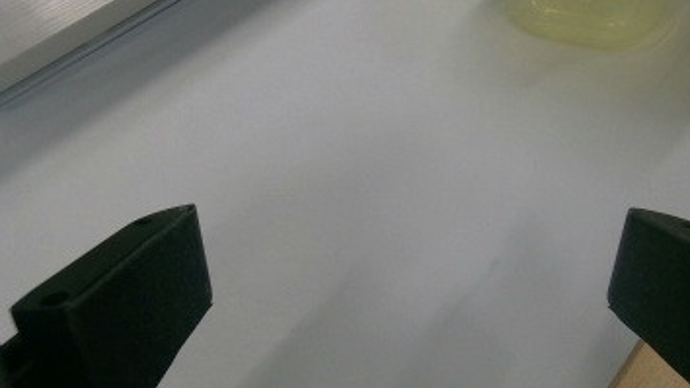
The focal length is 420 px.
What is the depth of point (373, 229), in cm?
14.5
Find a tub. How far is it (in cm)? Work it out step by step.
Location: (593, 20)
Edge pixels: (517, 25), (673, 25)
Apparent size = 673 - 517 = 156 px
Physical size ≈ 6.8 cm
Depth = focal length × physical size / apparent size = 420 × 6.8 / 156 = 18.3 cm
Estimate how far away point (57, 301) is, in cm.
6.1
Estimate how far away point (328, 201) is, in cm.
15.1
